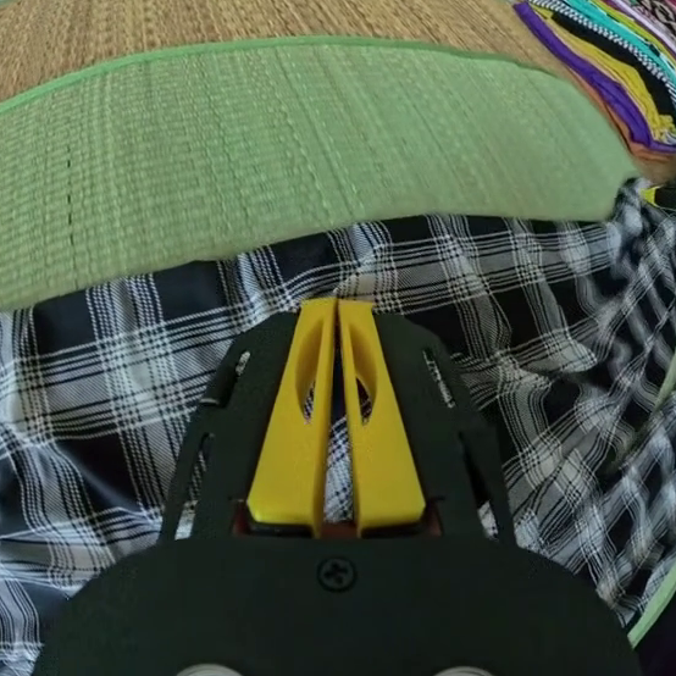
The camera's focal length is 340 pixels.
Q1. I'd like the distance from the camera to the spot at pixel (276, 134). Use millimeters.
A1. In this image, the depth of the spot at pixel (276, 134) is roughly 200mm.

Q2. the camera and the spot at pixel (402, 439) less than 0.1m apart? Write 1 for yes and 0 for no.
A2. 1

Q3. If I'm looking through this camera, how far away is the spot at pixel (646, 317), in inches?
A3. The spot at pixel (646, 317) lies at roughly 10.5in from the camera.

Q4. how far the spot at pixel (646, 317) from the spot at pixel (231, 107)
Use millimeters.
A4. The straight-line distance between the spot at pixel (646, 317) and the spot at pixel (231, 107) is 418mm.

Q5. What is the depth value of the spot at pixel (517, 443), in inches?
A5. The depth of the spot at pixel (517, 443) is 7.6in.

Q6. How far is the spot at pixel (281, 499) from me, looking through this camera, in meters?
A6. The spot at pixel (281, 499) lies at roughly 0.066m from the camera.

